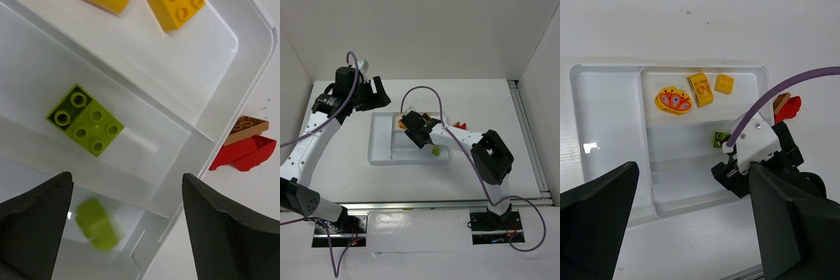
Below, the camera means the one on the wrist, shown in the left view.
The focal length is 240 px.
In reality, the small lime brick at pixel <98, 224> is 2.6cm wide.
Tip to tip, the small lime brick at pixel <98, 224> measures about 4.7cm.
The brown brick at pixel <246, 131> and the small lime brick at pixel <98, 224> differ in depth, and the closer of them is the small lime brick.
The small lime brick at pixel <98, 224> and the brown brick at pixel <246, 131> are 16.5cm apart.
